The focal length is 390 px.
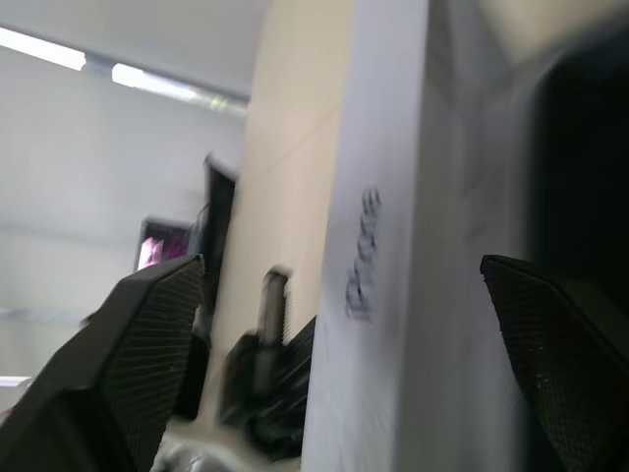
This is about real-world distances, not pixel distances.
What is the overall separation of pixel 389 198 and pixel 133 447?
69 millimetres

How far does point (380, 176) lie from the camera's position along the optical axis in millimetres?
93

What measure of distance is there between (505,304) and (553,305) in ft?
0.050

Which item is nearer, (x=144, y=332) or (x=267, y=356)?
(x=144, y=332)

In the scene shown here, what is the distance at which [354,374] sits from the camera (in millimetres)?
87

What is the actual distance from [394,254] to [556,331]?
0.033m

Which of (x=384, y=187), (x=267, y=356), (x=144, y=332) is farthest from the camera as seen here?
(x=267, y=356)

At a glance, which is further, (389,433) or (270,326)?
(270,326)

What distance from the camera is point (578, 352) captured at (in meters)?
0.065

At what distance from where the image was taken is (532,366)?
3.05 inches

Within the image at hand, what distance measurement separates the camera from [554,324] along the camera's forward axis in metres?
0.071

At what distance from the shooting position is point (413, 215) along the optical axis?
0.084 meters

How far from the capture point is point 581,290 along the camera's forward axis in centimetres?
7.1

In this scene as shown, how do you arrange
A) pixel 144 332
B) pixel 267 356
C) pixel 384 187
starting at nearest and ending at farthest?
1. pixel 144 332
2. pixel 384 187
3. pixel 267 356

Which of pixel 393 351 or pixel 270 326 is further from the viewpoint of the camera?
pixel 270 326

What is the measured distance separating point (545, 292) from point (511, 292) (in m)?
0.011

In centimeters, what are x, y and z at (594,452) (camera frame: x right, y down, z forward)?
(4.6, 3.5, 6.2)

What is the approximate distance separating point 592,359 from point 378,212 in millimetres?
48

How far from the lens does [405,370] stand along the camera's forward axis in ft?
0.263

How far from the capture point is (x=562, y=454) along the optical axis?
0.067 meters

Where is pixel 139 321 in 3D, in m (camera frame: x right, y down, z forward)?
(-0.028, 0.014, 0.065)

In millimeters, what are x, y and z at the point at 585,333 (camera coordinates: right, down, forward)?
(46, 16, 64)
